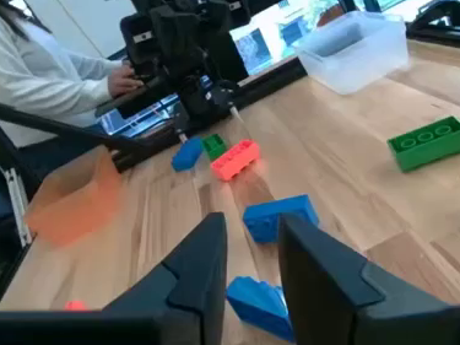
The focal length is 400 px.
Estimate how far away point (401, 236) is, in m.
0.313
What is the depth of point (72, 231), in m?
0.591
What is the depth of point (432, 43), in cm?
59.6
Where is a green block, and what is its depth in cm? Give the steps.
Location: (439, 140)
Opposite edges: (424, 126), (436, 159)
Size in the image = sqrt((436 - 424)^2 + (159 - 126)^2) = 35 px
Actual size: about 3.4 cm
Depth = focal length * actual size / size in the image = 400 * 3.4 / 35 = 38.9 cm
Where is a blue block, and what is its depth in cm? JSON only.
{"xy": [254, 298], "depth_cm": 28.8}
